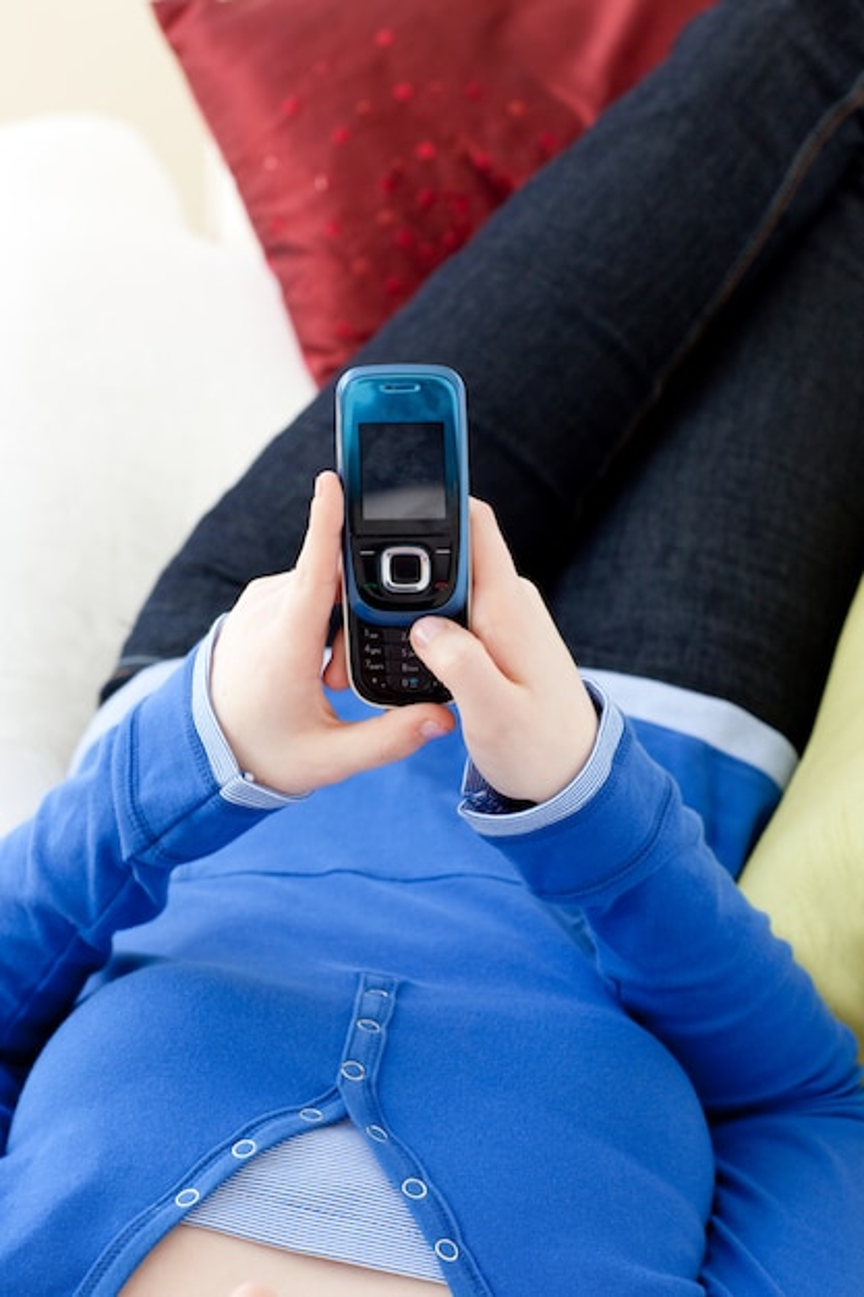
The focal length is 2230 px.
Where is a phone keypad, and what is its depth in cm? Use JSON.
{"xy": [392, 664], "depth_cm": 81.3}
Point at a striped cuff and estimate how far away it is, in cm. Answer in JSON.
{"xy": [220, 746], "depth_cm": 84.1}
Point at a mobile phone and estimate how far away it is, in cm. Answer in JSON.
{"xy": [402, 519], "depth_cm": 79.5}
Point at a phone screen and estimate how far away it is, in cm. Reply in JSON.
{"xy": [402, 473], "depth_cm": 79.3}
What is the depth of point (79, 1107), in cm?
83.5
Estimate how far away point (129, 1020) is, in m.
0.86
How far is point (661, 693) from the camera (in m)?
1.10
